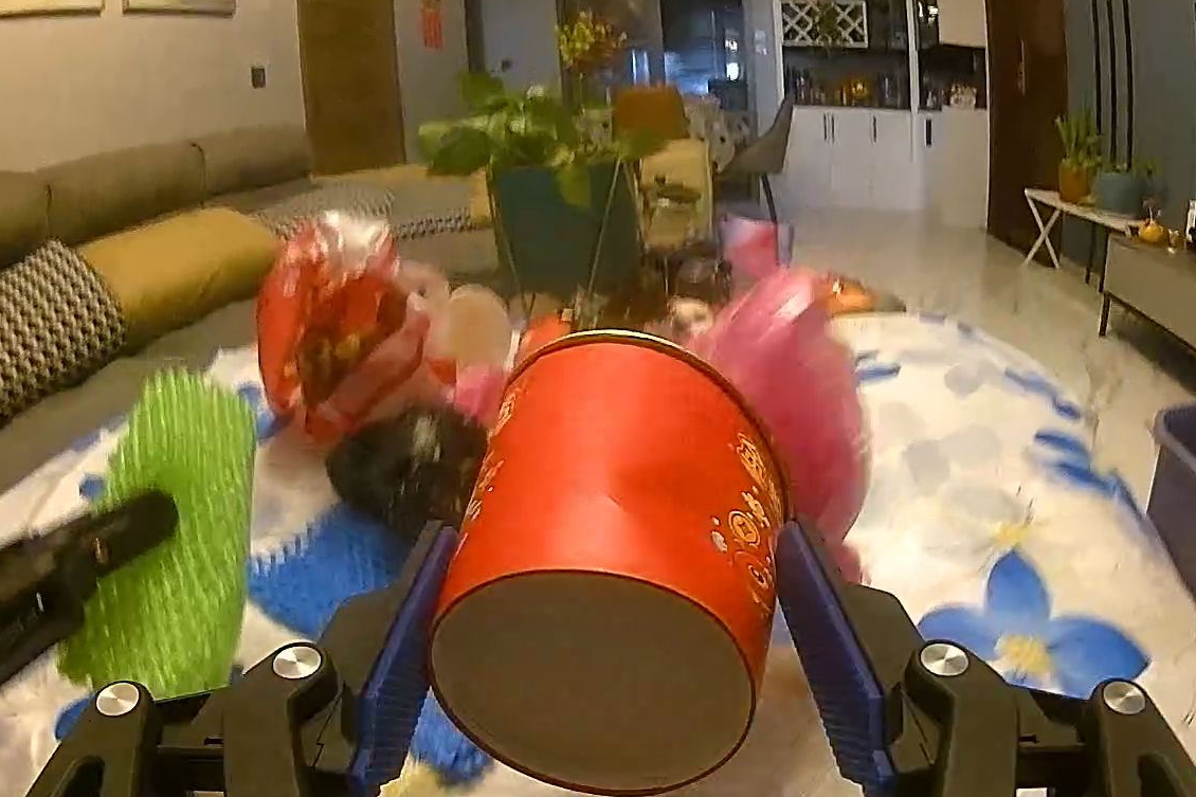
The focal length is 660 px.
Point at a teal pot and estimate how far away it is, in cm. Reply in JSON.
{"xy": [547, 238], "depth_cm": 71.1}
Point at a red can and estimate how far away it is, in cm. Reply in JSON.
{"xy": [606, 601], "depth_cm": 8.6}
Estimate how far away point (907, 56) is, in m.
4.07
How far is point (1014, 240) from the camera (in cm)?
338.4
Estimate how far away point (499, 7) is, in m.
4.50
